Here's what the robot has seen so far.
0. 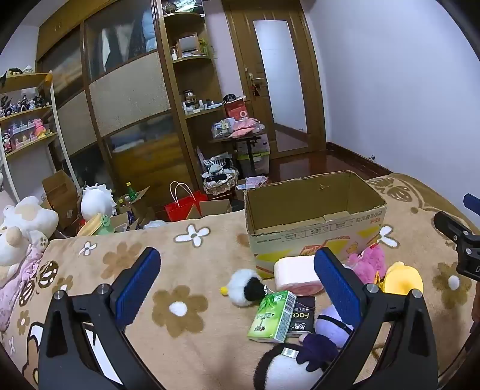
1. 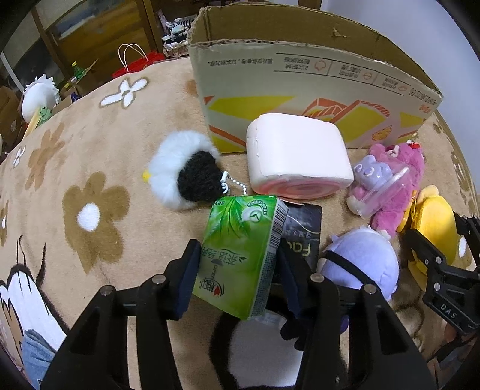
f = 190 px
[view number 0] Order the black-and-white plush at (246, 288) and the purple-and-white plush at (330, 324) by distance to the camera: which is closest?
The purple-and-white plush, by the look of it.
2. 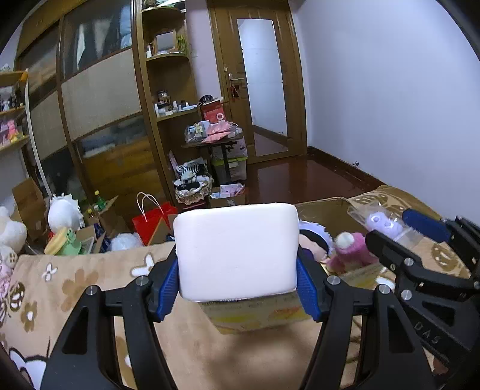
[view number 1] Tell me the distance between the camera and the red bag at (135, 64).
It's roughly 53.5 centimetres from the lens.
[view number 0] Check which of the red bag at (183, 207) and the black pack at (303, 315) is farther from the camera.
That's the red bag.
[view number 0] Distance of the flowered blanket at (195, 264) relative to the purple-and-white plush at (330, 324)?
Straight line: 28.9 centimetres.
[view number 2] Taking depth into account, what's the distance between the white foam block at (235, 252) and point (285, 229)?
It comes to 2.8 centimetres.
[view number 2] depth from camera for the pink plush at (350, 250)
17.4 centimetres from the camera.
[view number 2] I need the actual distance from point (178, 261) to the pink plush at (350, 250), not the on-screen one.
Around 18.0 centimetres, point to point.
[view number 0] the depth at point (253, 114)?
Maybe 179.0 centimetres.
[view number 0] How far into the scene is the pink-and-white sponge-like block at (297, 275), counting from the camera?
The camera is 24.5 centimetres from the pink-and-white sponge-like block at (297, 275).
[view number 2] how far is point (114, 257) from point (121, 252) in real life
approx 2.7 centimetres
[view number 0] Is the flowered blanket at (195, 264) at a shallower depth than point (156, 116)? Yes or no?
yes
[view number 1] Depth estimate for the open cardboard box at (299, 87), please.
Estimated at 10.3 centimetres.
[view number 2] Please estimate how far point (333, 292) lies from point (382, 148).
Close to 150.7 centimetres.
